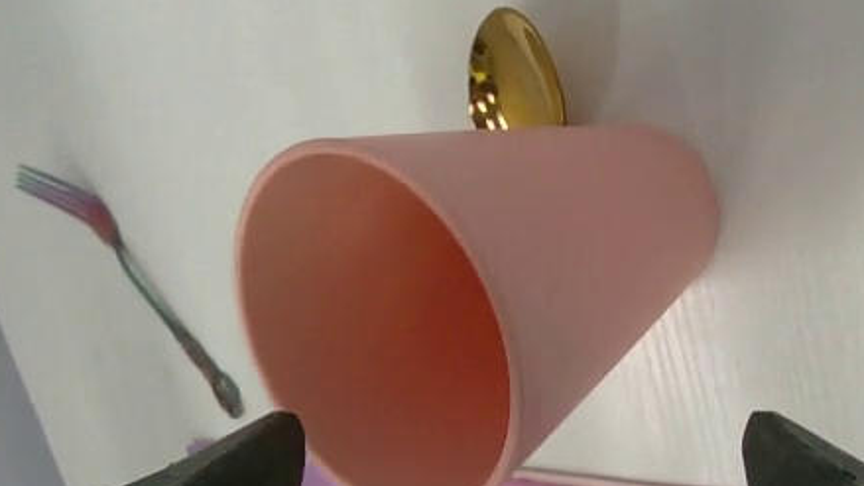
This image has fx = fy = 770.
Prompt: Does nudging the fork at (130,280) toward the left edge of the picture mean closing in on the cup at (473,311) sideways?
Response: No

Prompt: Suppose a tracker confused the two and placed the fork at (130,280) at the cup at (473,311)'s location. In the image, is its error toward the right or left?
Response: Right

Prompt: Does the cup at (473,311) fall short of being as close to the camera as the fork at (130,280)?
Response: No

